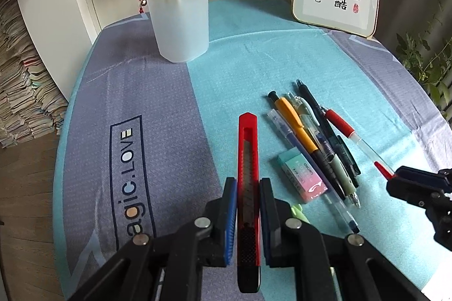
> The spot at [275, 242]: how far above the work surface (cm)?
Approximately 8 cm
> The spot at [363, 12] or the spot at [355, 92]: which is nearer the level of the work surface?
The spot at [355, 92]
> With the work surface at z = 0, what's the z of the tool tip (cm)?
Approximately 3 cm
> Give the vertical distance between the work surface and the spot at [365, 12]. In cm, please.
Approximately 5 cm
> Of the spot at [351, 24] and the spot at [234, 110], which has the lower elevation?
The spot at [234, 110]
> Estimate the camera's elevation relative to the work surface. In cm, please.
Approximately 16 cm
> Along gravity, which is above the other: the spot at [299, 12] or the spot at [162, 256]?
The spot at [162, 256]
